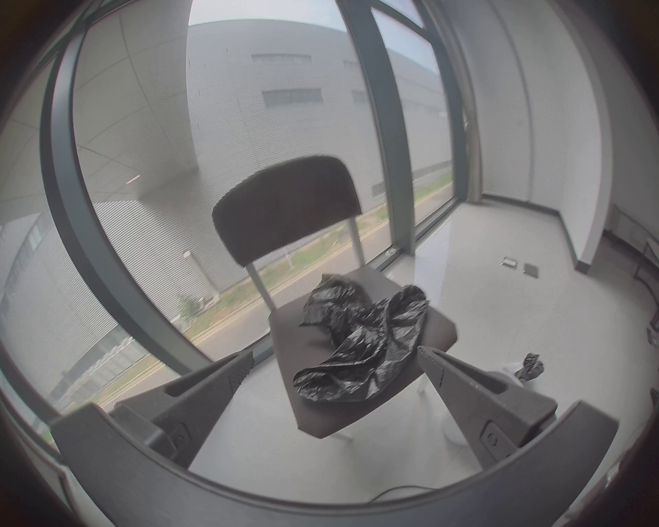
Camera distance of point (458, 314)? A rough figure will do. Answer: The camera is 0.80 metres from point (458, 314).
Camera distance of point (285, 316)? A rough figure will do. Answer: The camera is 0.47 metres from point (285, 316).
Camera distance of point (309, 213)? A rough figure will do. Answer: The camera is 0.45 metres from point (309, 213).
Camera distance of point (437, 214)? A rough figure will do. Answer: The camera is 1.67 metres from point (437, 214).
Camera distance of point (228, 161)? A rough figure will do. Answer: The camera is 0.57 metres from point (228, 161).
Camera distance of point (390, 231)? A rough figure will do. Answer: The camera is 1.29 metres from point (390, 231).
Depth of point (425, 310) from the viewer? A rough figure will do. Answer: Depth: 0.35 metres.
